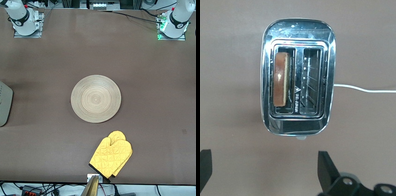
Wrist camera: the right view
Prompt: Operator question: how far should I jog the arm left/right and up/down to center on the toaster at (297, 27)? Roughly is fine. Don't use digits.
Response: right: fifty millimetres / up: one hundred fifty-nine millimetres

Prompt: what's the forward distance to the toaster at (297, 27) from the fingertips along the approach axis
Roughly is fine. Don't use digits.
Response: two hundred fourteen millimetres

